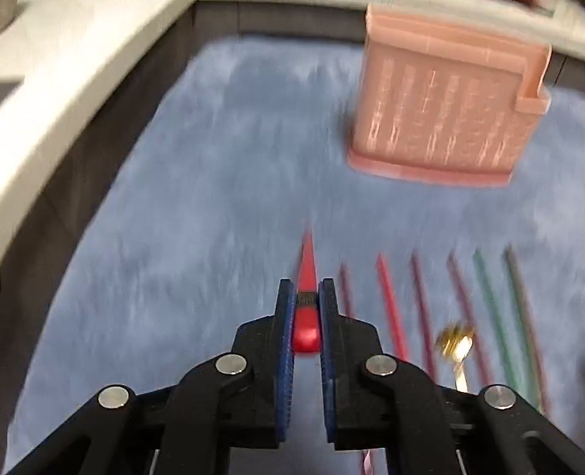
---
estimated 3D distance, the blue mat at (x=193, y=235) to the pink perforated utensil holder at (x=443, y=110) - 24 cm.
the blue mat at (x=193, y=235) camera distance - 32 cm.
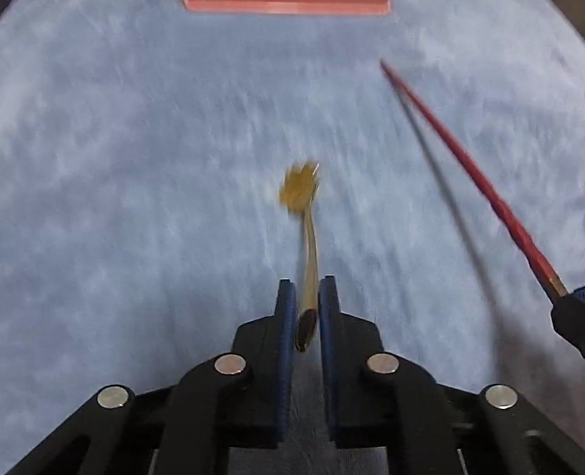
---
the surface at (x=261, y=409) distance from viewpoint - 7 cm.
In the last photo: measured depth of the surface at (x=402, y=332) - 18 cm.
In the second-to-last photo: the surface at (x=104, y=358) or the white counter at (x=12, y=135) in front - The surface at (x=104, y=358).
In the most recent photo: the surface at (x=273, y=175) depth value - 21 cm.
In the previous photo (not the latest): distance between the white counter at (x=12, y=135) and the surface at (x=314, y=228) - 31 cm.
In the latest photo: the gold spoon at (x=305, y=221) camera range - 20 cm.
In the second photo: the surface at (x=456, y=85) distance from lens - 26 cm.
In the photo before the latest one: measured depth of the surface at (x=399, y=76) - 28 cm.
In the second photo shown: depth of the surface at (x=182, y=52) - 25 cm.
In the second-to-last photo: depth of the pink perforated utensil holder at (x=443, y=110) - 30 cm.
